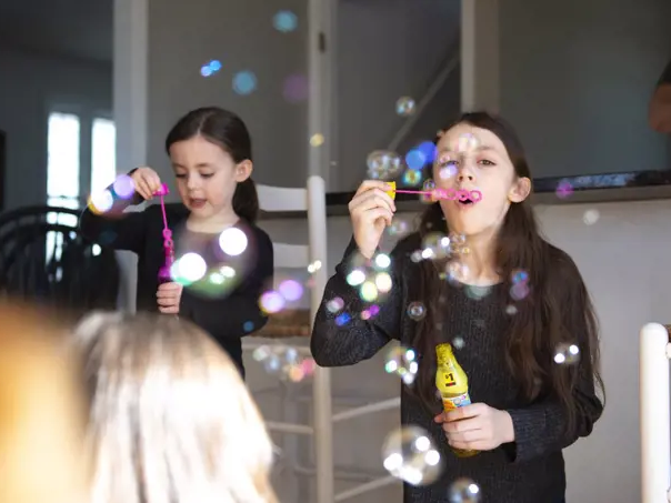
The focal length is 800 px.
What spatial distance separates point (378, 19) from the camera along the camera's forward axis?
10.1 feet

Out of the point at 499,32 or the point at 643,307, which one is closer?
the point at 643,307

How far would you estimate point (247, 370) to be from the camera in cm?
193

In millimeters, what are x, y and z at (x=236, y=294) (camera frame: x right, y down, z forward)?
(-158, 69, 1267)

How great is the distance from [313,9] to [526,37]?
35.1 inches

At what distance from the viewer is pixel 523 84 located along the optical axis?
2.99 m

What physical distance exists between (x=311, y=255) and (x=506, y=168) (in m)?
0.50

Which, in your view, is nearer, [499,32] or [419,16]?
[499,32]

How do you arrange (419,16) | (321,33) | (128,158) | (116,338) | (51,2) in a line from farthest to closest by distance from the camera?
(51,2), (419,16), (321,33), (128,158), (116,338)

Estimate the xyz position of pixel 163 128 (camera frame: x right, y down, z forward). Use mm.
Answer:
(-418, -301, 1946)

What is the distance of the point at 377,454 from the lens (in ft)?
5.86

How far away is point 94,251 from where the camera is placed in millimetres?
1865

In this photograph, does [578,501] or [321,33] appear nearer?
[578,501]

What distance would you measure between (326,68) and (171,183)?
0.81 metres

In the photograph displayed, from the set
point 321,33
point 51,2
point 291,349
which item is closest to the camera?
point 291,349

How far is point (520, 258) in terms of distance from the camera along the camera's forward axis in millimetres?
1021

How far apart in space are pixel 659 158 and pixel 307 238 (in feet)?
5.74

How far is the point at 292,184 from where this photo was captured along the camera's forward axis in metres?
2.57

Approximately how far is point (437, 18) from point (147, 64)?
6.11ft

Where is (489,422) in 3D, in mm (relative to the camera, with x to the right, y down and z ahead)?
(169, 188, 878)

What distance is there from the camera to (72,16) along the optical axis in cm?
449

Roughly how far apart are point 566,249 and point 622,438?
366 mm

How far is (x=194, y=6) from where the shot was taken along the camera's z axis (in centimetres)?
210
